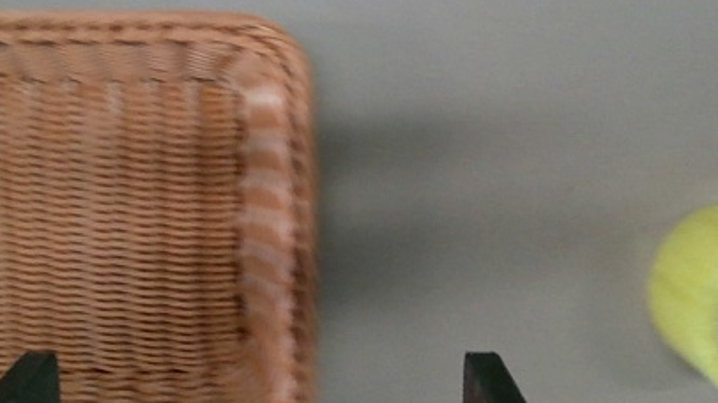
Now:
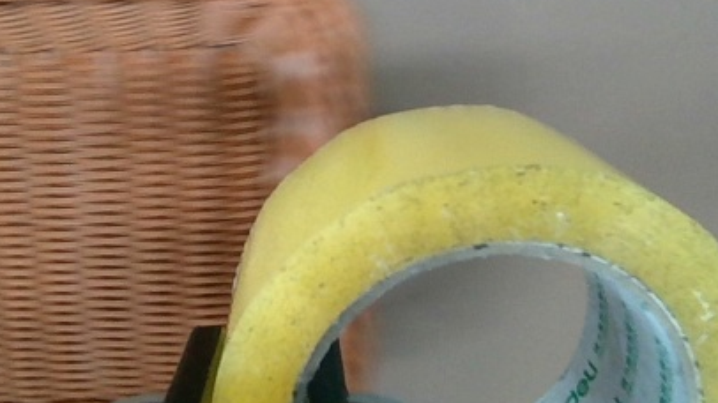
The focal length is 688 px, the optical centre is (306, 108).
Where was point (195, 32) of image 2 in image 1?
[187, 68]
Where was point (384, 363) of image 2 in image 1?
[334, 343]
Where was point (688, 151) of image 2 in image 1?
[579, 171]
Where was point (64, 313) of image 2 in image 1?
[74, 296]
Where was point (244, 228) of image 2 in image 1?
[222, 226]
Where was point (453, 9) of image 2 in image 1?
[390, 55]
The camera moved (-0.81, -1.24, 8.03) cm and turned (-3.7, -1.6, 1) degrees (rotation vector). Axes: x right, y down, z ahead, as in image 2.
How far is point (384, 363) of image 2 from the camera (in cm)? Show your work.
Same point in image 1: (334, 343)
Lens distortion: small
Corrected for the turn = (334, 343) rotated by (3.7, 1.6, -1) degrees = (356, 294)
Disparity in y = 294 - 363 = -69 px
Pixels from centre = 294 - 108 = 186 px
Depth = (focal length · move down - pixels from centre · move ahead) / disparity = (688 · (-1.24) - 186 · 8.03) / (-69) = (-853.12 - 1493.58) / (-69) = -2346.7 / (-69) = 34.0 cm
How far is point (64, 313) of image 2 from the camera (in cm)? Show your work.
Same point in image 1: (74, 296)
Lens distortion: small
Corrected for the turn = (74, 296) rotated by (3.7, 1.6, -1) degrees = (101, 251)
Disparity in y = 251 - 313 = -62 px
Pixels from centre = 251 - 108 = 143 px
Depth = (focal length · move down - pixels from centre · move ahead) / disparity = (688 · (-1.24) - 143 · 8.03) / (-62) = (-853.12 - 1148.29) / (-62) = -2001.41 / (-62) = 32.3 cm
